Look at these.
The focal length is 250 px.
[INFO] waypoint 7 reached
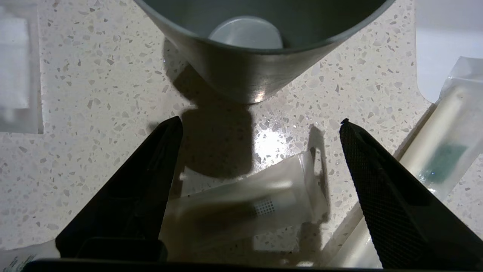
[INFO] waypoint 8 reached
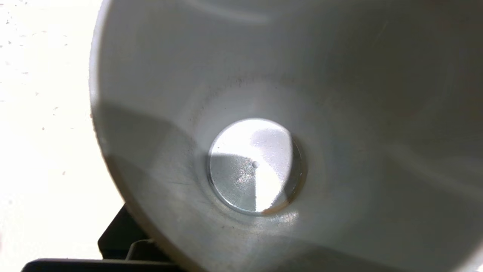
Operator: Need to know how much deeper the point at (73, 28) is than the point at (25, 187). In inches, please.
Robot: 1.2
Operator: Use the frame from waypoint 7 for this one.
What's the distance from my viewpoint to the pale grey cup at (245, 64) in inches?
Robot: 2.4
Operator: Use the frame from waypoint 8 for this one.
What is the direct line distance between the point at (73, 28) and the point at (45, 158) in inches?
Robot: 3.7
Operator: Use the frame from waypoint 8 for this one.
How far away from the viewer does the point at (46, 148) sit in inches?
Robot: 5.9
